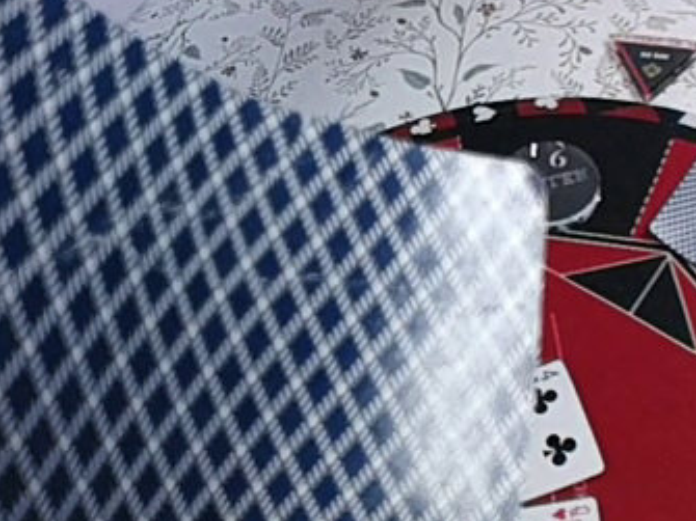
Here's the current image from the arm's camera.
[INFO] the surface at [235, 48] camera depth: 58.6 centimeters
[INFO] nearer to lens (the surface at [308, 223] / the surface at [464, 63]): the surface at [308, 223]
[INFO] the surface at [670, 106] depth value: 40.3 centimeters
[INFO] the surface at [256, 88] z-depth: 54.1 centimeters
